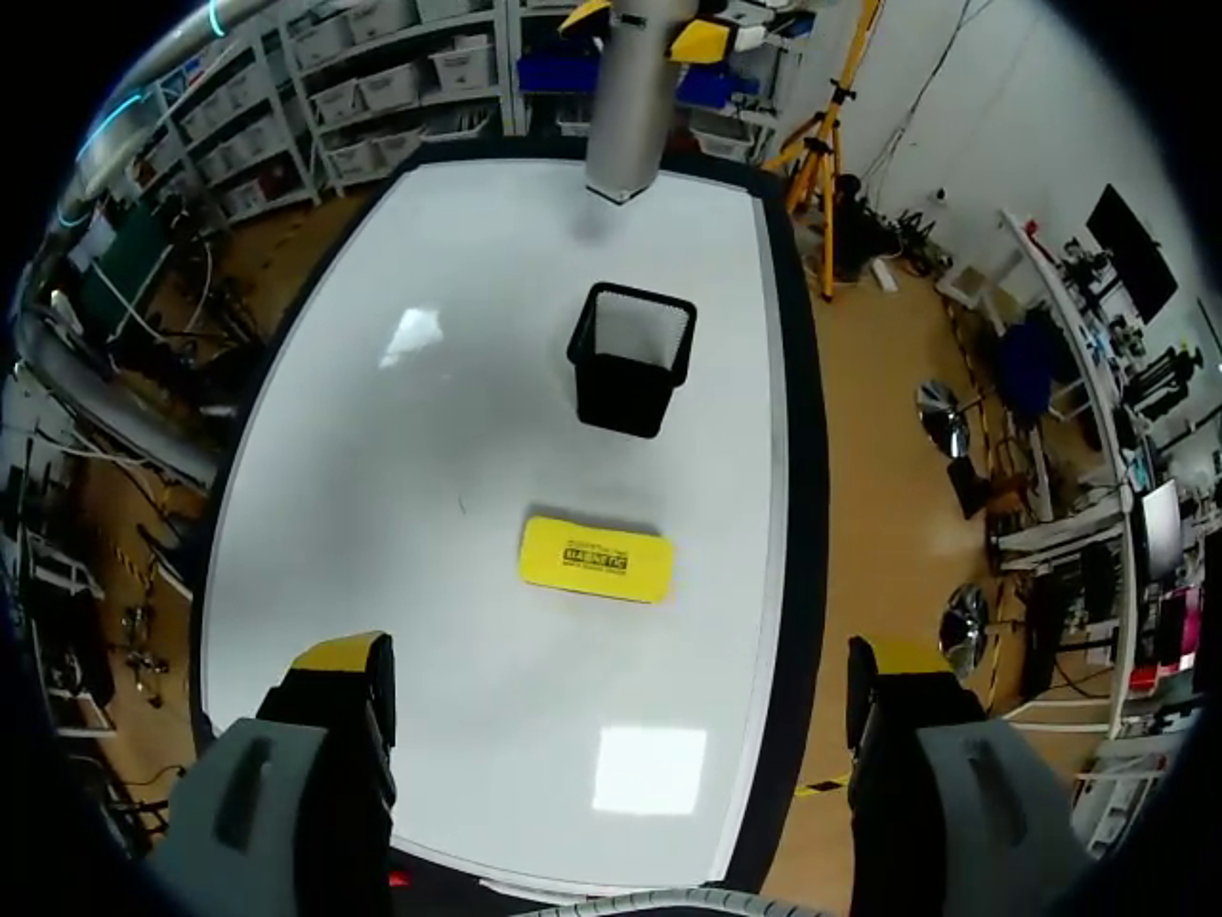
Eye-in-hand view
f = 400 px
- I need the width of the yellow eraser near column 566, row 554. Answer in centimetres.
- Something like 5 centimeters.
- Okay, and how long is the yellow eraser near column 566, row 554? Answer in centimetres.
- About 11 centimeters, I think.
